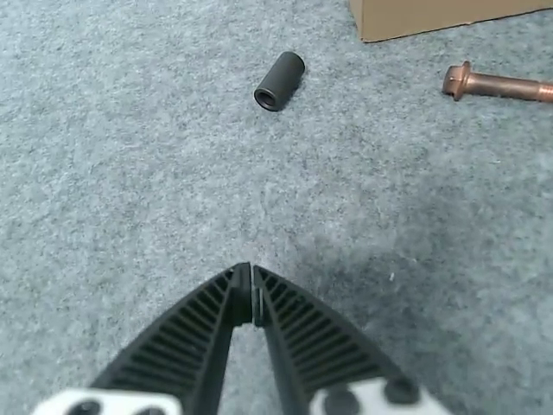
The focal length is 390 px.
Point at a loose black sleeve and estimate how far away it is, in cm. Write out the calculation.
Location: (278, 82)
Edge pixels: (263, 107), (299, 56)
Apparent size = sqrt((299 - 263)^2 + (107 - 56)^2) = 62 px
Real size: about 3.0 cm
Distance from the camera = focal length * real size / apparent size = 390 * 3.0 / 62 = 18.9 cm
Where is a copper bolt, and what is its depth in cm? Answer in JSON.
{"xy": [497, 85], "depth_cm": 17.1}
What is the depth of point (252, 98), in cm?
19.4
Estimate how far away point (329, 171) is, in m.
0.17
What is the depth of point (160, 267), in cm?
16.7
